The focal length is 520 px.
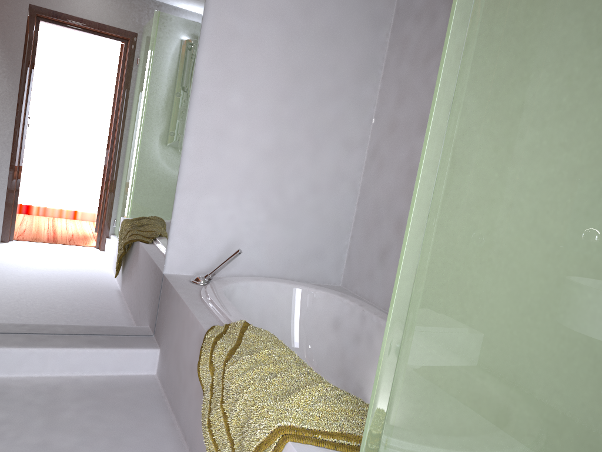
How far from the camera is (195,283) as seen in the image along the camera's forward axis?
2.52 m

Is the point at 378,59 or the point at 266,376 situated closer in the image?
the point at 266,376

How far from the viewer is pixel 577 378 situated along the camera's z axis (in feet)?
2.25

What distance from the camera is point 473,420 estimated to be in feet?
2.73

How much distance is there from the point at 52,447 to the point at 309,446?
3.49ft

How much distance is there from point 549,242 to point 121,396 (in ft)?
6.54

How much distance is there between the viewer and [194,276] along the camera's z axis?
2674 mm

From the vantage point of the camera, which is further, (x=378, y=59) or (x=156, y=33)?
(x=378, y=59)

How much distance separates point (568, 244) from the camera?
0.72 meters

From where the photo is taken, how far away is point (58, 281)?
2.39m

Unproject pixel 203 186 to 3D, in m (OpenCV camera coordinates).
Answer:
(-0.49, -0.20, 2.63)

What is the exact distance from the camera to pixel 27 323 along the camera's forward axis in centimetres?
237

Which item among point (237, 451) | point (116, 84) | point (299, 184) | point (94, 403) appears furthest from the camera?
point (299, 184)

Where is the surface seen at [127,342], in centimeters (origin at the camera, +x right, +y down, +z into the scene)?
(-83, 56, 250)

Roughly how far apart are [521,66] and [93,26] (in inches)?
78.9

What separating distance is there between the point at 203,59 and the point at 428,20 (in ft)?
3.76

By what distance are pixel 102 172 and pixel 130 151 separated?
0.52 feet

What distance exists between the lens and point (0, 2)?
2.11 metres

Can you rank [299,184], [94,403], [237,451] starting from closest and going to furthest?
[237,451], [94,403], [299,184]

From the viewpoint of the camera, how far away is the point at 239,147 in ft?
8.76

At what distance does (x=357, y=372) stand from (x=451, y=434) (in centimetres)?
163

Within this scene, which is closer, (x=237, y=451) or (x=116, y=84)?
(x=237, y=451)

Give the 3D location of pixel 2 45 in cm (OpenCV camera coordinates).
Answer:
(-122, -74, 214)
